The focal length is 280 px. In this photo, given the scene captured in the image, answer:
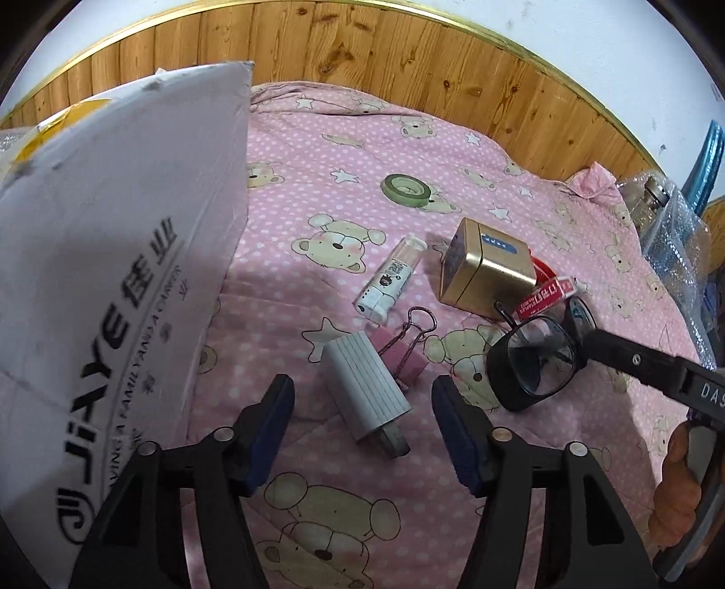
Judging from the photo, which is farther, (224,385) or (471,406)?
(224,385)

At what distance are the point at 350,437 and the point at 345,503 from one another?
3.2 cm

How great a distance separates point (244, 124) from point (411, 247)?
147 mm

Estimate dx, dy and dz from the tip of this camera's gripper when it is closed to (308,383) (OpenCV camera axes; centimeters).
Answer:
(-2.6, 0.3, 0.3)

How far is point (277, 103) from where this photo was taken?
0.318 m

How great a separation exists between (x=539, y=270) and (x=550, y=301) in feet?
0.284

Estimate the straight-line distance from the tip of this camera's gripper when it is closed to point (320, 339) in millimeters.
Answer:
34

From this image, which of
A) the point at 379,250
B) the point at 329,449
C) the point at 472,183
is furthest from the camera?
the point at 472,183

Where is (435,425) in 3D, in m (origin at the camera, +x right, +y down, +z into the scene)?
(0.038, 0.061, 0.131)

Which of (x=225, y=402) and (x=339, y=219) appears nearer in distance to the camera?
(x=225, y=402)

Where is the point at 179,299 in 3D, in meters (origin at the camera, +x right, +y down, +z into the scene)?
(-0.075, -0.003, 0.096)

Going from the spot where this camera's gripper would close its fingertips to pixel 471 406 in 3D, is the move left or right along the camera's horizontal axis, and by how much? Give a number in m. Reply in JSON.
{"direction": "right", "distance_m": 0.039}

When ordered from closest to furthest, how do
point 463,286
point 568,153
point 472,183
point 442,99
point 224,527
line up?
point 224,527
point 463,286
point 472,183
point 442,99
point 568,153

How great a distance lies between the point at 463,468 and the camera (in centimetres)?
7.4

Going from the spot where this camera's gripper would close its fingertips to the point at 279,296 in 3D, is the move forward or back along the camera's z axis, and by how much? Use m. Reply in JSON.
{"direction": "forward", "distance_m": 0.031}

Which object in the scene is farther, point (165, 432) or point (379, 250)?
point (379, 250)

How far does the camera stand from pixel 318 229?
20.4 cm

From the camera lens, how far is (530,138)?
0.368 m

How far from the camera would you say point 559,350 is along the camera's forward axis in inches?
5.35

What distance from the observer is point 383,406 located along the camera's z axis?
0.345ft

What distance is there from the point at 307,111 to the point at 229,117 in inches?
11.44

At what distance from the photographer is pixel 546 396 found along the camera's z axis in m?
0.128

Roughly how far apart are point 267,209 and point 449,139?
288 mm

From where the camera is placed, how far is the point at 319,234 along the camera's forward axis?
0.200 meters

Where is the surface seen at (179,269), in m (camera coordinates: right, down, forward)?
(-0.073, -0.015, 0.093)

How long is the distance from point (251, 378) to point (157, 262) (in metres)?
0.075

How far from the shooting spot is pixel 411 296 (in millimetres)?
179
